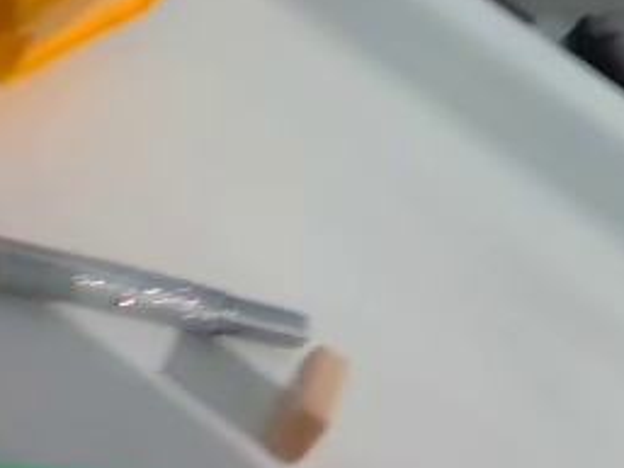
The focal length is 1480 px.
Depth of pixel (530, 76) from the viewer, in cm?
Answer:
76.1 cm
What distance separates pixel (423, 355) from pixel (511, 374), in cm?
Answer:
4.1 cm
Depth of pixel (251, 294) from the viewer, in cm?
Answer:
48.8 cm
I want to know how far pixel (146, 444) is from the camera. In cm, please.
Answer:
40.9 cm
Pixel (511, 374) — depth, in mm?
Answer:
545 mm
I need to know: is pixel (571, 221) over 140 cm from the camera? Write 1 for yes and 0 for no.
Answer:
0
